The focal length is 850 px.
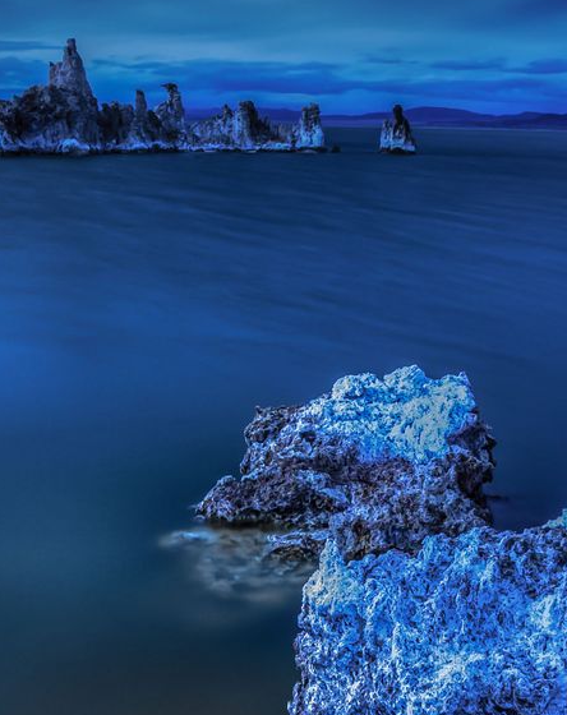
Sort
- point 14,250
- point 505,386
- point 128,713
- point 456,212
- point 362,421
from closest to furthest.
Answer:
point 128,713 → point 362,421 → point 505,386 → point 14,250 → point 456,212

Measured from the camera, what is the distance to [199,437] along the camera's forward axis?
9472 millimetres

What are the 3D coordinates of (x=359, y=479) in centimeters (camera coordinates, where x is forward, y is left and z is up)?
(683, -60, -95)

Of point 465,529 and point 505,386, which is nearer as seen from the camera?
point 465,529

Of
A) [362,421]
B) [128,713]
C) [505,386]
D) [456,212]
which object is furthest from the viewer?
[456,212]

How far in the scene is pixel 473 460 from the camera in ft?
20.2

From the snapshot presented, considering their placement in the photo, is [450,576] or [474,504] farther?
[474,504]

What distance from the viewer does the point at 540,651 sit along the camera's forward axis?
402 centimetres

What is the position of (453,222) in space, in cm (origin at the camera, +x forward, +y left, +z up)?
(2984, -601, 476)

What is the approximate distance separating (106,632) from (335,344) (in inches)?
323

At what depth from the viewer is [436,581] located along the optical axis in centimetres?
438

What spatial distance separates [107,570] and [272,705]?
195 cm

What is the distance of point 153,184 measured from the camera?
45.1m

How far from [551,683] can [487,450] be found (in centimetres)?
329

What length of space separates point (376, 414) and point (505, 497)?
1645 millimetres

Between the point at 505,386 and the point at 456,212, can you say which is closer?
the point at 505,386

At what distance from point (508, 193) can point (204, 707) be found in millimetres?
39553

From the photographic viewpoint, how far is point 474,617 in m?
4.24

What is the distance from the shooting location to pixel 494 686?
13.2 feet

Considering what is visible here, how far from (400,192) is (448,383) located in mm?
36170

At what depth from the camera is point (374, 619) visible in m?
4.40

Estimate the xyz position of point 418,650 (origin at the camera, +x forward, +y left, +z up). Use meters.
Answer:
(4.26, -0.65, -1.40)

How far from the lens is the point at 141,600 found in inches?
245
